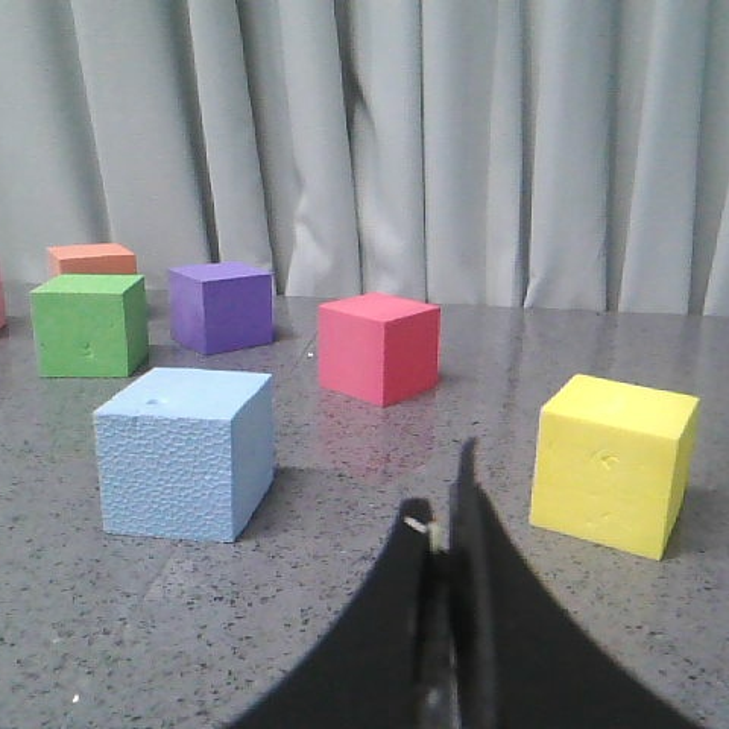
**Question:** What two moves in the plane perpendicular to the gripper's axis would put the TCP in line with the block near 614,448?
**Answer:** 7.5 centimetres right, then 8.7 centimetres down

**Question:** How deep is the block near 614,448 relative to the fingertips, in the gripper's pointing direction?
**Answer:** 19.6 centimetres

